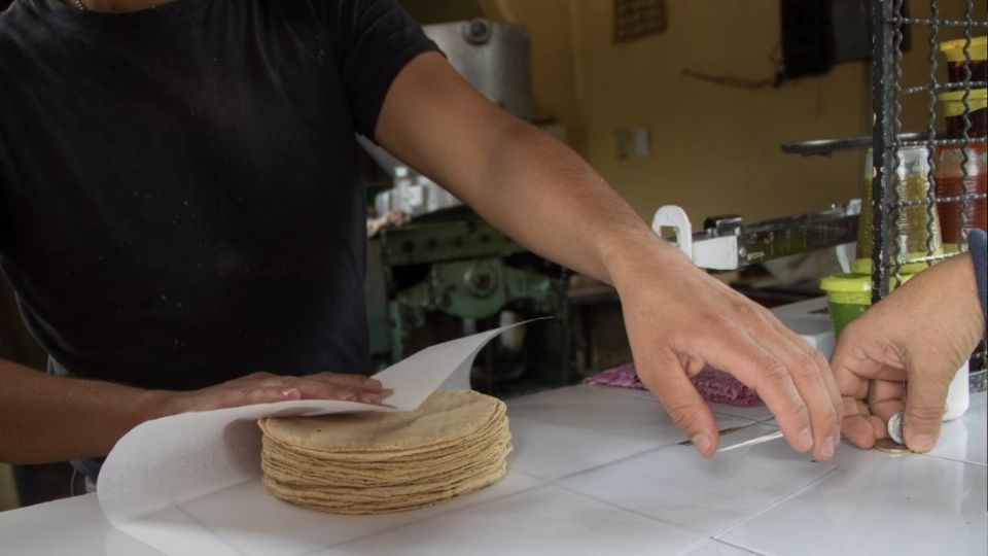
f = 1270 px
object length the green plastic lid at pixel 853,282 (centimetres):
6.5
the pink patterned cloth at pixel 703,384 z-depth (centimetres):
93.4
